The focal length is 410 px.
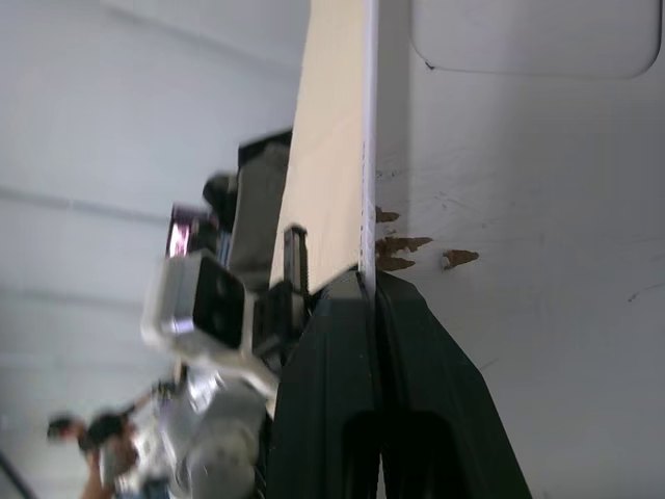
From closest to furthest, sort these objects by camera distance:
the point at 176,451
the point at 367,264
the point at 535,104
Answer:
the point at 367,264
the point at 535,104
the point at 176,451

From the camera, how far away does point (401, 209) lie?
0.344ft

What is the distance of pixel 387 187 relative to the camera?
4.15 inches

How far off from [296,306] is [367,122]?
14.1 cm

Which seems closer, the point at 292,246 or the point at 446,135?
the point at 446,135

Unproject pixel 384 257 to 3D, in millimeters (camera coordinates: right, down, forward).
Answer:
(15, 2, 105)

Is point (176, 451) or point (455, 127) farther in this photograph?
point (176, 451)

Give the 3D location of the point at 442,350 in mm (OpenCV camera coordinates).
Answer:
(19, 17, 67)

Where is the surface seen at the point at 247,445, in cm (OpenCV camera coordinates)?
(-5.9, 14.5, 30.1)

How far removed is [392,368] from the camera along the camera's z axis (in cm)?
6.4

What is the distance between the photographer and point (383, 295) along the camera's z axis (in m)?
0.077

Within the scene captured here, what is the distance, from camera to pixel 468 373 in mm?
65

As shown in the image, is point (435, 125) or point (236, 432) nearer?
point (435, 125)

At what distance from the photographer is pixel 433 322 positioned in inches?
2.80

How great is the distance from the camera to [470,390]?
0.206 feet

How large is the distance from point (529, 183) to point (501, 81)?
0.101ft

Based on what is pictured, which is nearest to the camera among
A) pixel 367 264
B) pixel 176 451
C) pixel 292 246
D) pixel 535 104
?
pixel 367 264

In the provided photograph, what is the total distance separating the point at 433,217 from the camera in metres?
0.107

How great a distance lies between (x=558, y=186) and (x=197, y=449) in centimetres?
30.4

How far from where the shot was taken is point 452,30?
116 millimetres

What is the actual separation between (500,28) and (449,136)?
0.041 m
